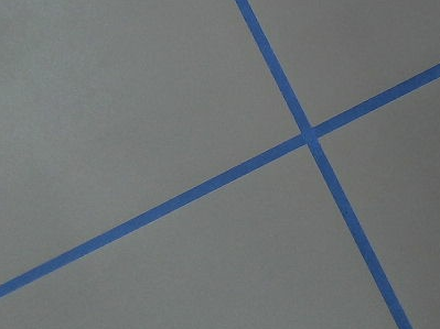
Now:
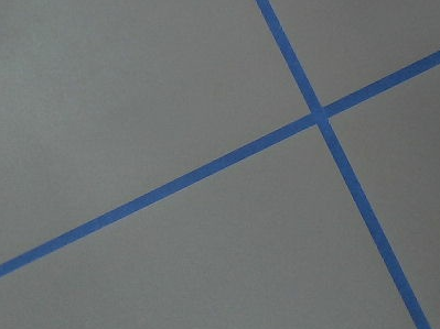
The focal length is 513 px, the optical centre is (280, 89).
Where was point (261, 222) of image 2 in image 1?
[254, 240]
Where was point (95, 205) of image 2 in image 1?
[92, 224]
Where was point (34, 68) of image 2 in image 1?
[33, 91]
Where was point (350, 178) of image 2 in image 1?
[340, 197]
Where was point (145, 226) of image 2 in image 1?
[141, 244]
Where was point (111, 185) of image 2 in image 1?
[108, 204]
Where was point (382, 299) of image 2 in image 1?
[372, 316]
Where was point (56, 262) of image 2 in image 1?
[55, 280]
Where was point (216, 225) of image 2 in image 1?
[210, 243]
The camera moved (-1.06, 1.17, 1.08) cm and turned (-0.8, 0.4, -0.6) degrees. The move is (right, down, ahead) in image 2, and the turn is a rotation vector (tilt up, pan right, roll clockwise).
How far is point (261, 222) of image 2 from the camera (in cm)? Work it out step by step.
Match in image 1: (254, 240)
Lens distortion: small
Corrected for the turn = (254, 240) rotated by (0.8, -0.4, 0.6) degrees = (249, 232)
Shift in x = 249 - 261 = -12 px
Pixels from centre = 249 - 280 = -31 px
Depth = (focal length × move right - pixels from centre × move ahead) / shift = (513 × (-1.06) - (-31) × 1.08) / (-12) = (-543.78 - (-33.48)) / (-12) = -510.3 / (-12) = 42.5 cm
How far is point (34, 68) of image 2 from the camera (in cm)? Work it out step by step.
Match in image 1: (33, 91)
Lens distortion: small
Corrected for the turn = (33, 91) rotated by (0.8, -0.4, 0.6) degrees = (29, 81)
Shift in y = 81 - 68 = 13 px
Pixels from centre = 81 - 89 = -8 px
Depth = (focal length × move down - pixels from centre × move ahead) / shift = (513 × 1.17 - (-8) × 1.08) / 13 = (600.21 - (-8.64)) / 13 = 608.85 / 13 = 46.8 cm
